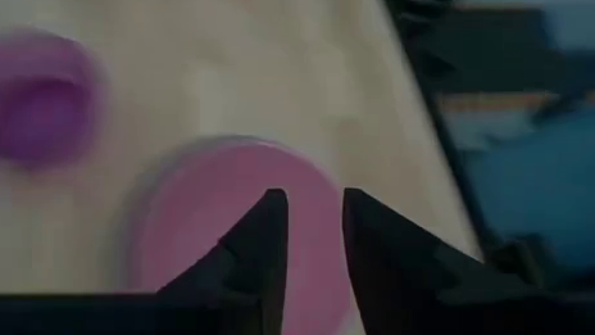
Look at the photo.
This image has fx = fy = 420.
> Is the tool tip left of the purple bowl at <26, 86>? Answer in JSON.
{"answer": false}
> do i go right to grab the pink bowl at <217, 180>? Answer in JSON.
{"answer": false}
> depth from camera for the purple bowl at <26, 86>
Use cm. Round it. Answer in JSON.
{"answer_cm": 35}
